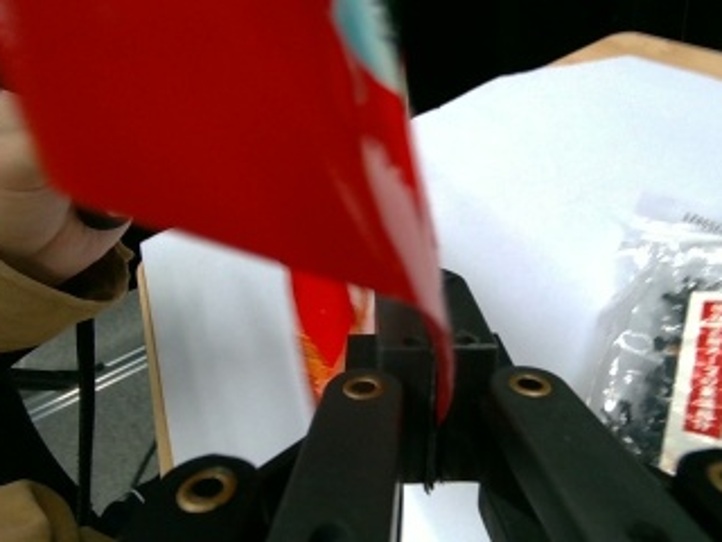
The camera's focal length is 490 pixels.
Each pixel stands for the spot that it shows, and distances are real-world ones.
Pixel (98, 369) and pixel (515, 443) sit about 1.526 metres from each other.
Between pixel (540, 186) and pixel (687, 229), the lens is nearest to pixel (687, 229).
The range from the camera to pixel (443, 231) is 0.360 metres.
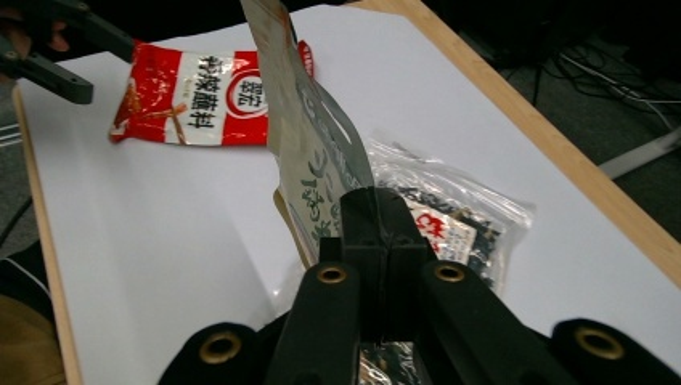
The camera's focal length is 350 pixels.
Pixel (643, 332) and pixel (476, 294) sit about 0.383 metres from each other.
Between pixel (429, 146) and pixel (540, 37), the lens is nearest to pixel (429, 146).
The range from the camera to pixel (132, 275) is 0.297 metres.
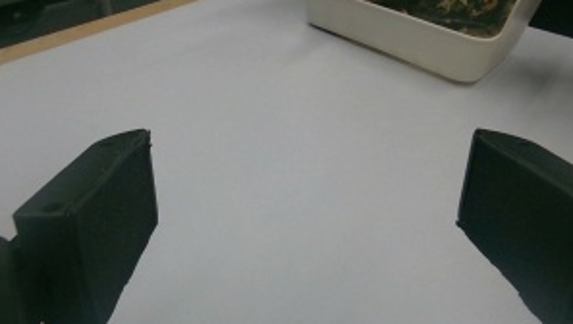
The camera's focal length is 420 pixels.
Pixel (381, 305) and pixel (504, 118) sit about 0.245 metres from each other.
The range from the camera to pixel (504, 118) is 0.381 metres.
